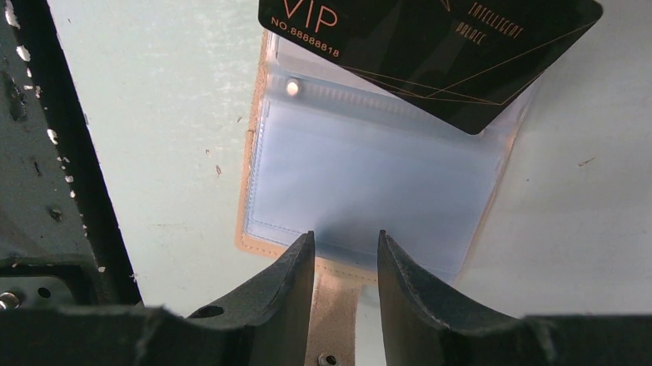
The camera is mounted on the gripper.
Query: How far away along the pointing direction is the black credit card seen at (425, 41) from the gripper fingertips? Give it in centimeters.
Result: Approximately 2.0cm.
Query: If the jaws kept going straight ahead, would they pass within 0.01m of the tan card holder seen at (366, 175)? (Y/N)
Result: N
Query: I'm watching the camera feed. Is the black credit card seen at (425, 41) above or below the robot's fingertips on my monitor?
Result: In the 2D image, the black credit card seen at (425, 41) is above the robot's fingertips.
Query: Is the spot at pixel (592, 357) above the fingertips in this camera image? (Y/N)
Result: N.
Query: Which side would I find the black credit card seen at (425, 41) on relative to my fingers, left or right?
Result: For the black credit card seen at (425, 41), it's right.
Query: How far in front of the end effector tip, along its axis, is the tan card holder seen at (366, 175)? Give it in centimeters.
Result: 1.8cm ahead.
